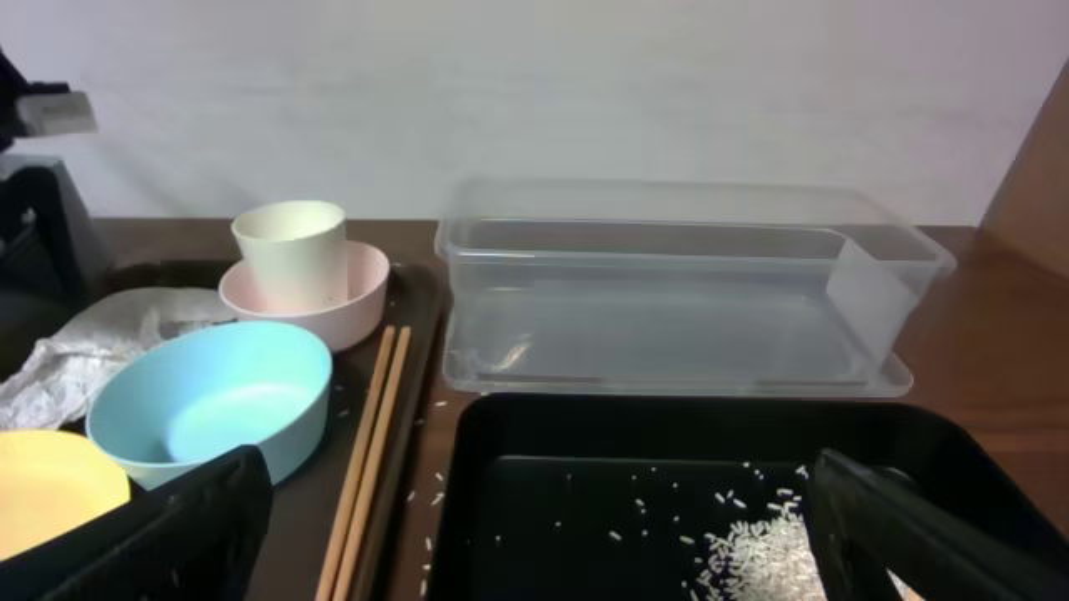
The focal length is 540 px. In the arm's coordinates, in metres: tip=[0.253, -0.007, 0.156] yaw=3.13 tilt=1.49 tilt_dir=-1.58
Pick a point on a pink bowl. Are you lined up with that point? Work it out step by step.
Pink bowl: pixel (343, 324)
Going straight down, the gripper lands: below the image
Offset right in the image: about -0.136 m
Offset up in the image: about 0.255 m
Image right, in the arm's axes = (cos(yaw), sin(yaw)) = (cos(3.13), sin(3.13)) = (-1.000, 0.012)
Image up, in the arm's axes = (-sin(yaw), cos(yaw)) = (-0.012, -1.000)
Move = offset right * image right + offset up * image up = -0.136 * (-1.000, 0.012) + 0.255 * (-0.012, -1.000) = (0.133, -0.257) m
Goal = tip + move = (0.253, -0.007) + (0.133, -0.257) = (0.386, -0.264) m
Length of the move = sqrt(0.133^2 + (-0.257)^2) = 0.289 m
Lined up (within 0.02 m)? 0.289 >= 0.02, so no
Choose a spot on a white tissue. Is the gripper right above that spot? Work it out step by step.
White tissue: pixel (146, 316)
Going straight down, the gripper lands: below the image
Offset right in the image: about -0.280 m
Offset up in the image: about 0.261 m
Image right, in the arm's axes = (cos(yaw), sin(yaw)) = (cos(3.13), sin(3.13)) = (-1.000, 0.012)
Image up, in the arm's axes = (-sin(yaw), cos(yaw)) = (-0.012, -1.000)
Move = offset right * image right + offset up * image up = -0.280 * (-1.000, 0.012) + 0.261 * (-0.012, -1.000) = (0.277, -0.264) m
Goal = tip + move = (0.253, -0.007) + (0.277, -0.264) = (0.530, -0.271) m
Length of the move = sqrt(0.277^2 + (-0.264)^2) = 0.383 m
Lined up (within 0.02 m)? 0.383 >= 0.02, so no
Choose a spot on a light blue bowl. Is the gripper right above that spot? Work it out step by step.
Light blue bowl: pixel (224, 389)
Going straight down, the gripper lands: below the image
Offset right in the image: about -0.198 m
Offset up in the image: about 0.202 m
Image right, in the arm's axes = (cos(yaw), sin(yaw)) = (cos(3.13), sin(3.13)) = (-1.000, 0.012)
Image up, in the arm's axes = (-sin(yaw), cos(yaw)) = (-0.012, -1.000)
Move = offset right * image right + offset up * image up = -0.198 * (-1.000, 0.012) + 0.202 * (-0.012, -1.000) = (0.196, -0.204) m
Goal = tip + move = (0.253, -0.007) + (0.196, -0.204) = (0.449, -0.211) m
Length of the move = sqrt(0.196^2 + (-0.204)^2) = 0.283 m
Lined up (within 0.02 m)? 0.283 >= 0.02, so no
